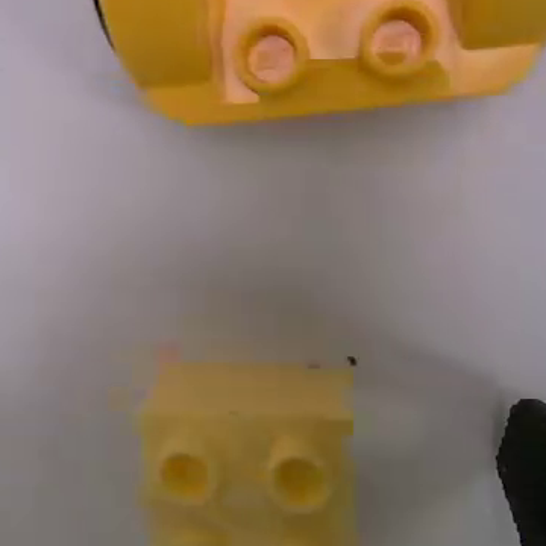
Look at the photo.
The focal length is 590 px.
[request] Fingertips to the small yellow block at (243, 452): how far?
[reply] ~1.0 centimetres
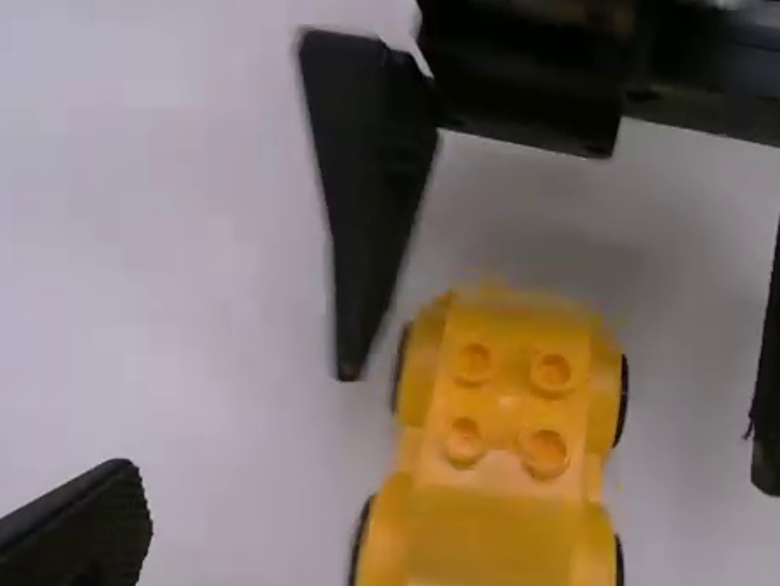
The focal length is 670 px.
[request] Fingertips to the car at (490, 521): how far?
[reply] ~4.2 centimetres
